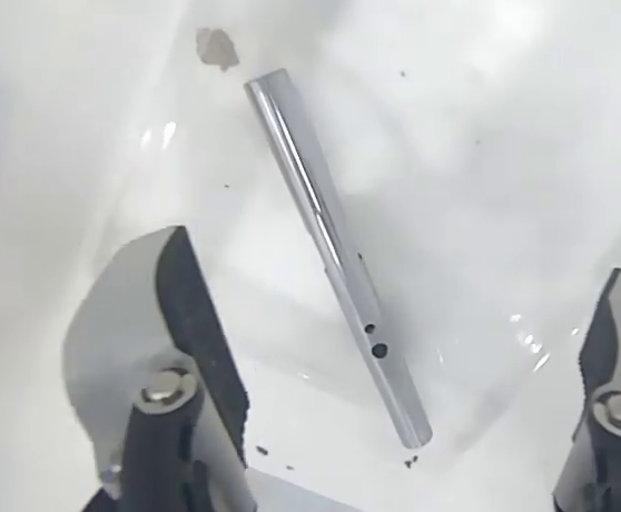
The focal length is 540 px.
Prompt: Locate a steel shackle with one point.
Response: I can't see the steel shackle here.

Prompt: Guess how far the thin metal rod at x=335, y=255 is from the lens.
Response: 7.4 inches

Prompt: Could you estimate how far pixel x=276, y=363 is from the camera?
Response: 8.4 inches

